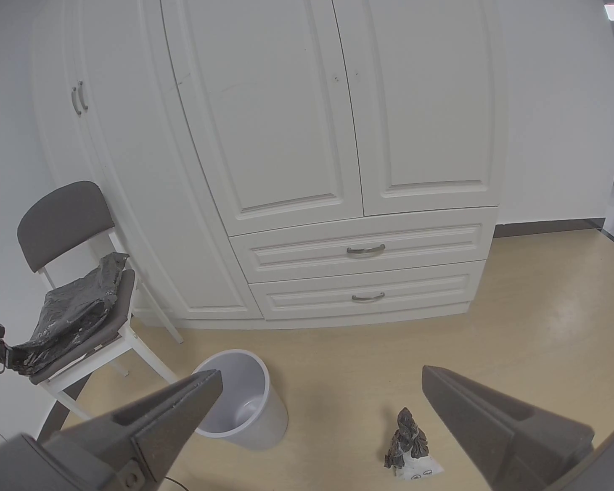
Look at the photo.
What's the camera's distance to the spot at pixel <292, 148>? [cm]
49.7 cm

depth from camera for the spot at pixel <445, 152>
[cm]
44.9 cm

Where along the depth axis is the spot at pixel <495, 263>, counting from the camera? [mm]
892 mm

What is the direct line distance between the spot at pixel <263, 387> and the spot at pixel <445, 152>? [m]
0.807 m

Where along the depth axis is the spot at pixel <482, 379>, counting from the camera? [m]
0.473 m

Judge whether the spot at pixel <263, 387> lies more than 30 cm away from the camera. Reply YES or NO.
YES

